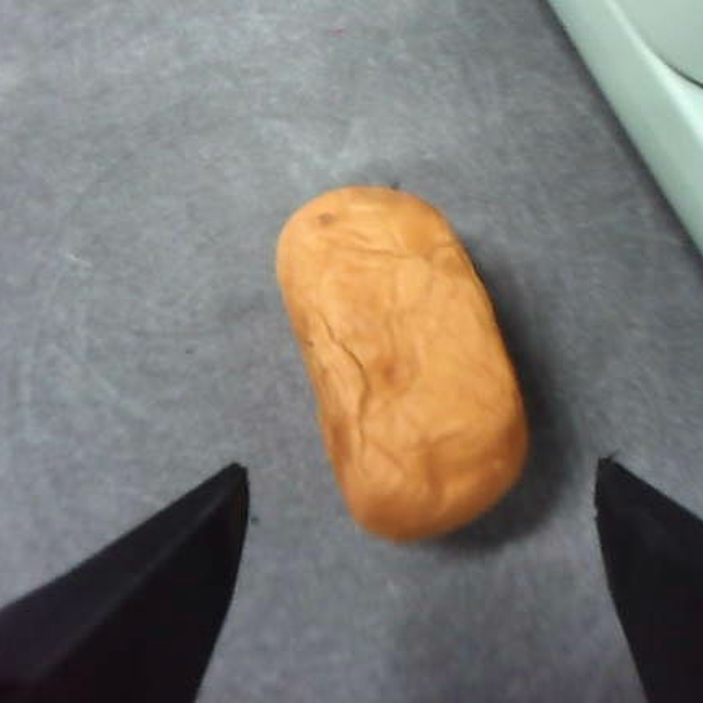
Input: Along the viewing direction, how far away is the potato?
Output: Looks like 0.159 m.
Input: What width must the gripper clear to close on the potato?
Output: 0.044 m or so.
